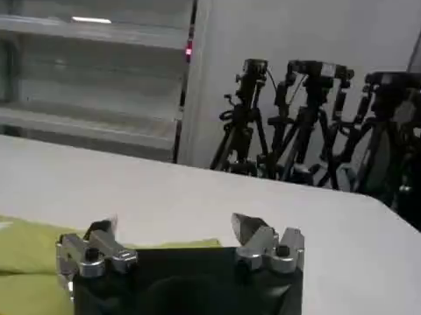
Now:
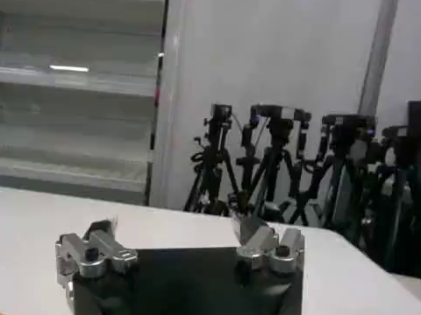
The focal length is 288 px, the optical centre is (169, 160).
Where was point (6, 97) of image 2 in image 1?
[33, 50]
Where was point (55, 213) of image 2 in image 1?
[89, 169]
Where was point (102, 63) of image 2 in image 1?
[129, 12]
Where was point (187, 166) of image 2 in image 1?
[216, 124]
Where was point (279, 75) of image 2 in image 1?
[321, 27]
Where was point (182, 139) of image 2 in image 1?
[212, 96]
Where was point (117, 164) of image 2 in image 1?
[144, 120]
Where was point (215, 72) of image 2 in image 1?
[250, 23]
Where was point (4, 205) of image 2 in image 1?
[39, 159]
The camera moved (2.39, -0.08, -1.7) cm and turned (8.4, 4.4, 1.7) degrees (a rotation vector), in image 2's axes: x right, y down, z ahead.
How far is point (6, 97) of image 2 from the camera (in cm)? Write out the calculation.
Same point in image 1: (33, 50)
Lens distortion: small
Corrected for the turn = (33, 50) rotated by (-8.4, -4.4, -1.7) degrees = (9, 97)
Shift in x = 9 - 6 = 3 px, too small to triangulate
Depth ≈ 143.8 cm
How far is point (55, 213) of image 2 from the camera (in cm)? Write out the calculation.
Same point in image 1: (89, 169)
Lens distortion: small
Corrected for the turn = (89, 169) rotated by (-8.4, -4.4, -1.7) degrees = (64, 215)
Shift in x = 64 - 55 = 9 px, too small to triangulate
Depth ≈ 57.8 cm
